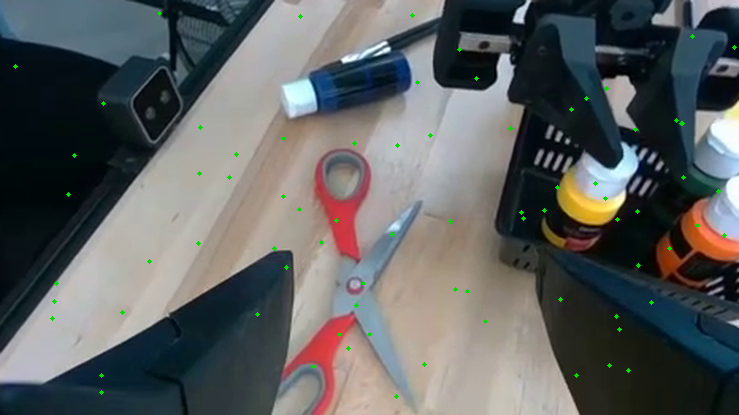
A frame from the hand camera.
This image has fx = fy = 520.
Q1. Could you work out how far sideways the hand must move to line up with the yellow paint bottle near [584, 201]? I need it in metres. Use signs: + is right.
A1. 0.097

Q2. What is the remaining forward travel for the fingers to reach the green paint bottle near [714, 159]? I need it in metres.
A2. 0.170

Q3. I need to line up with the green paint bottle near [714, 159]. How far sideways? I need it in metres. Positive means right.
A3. 0.170

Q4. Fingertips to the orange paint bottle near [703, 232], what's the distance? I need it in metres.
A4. 0.224

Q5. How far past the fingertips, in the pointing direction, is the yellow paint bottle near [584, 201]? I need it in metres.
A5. 0.156

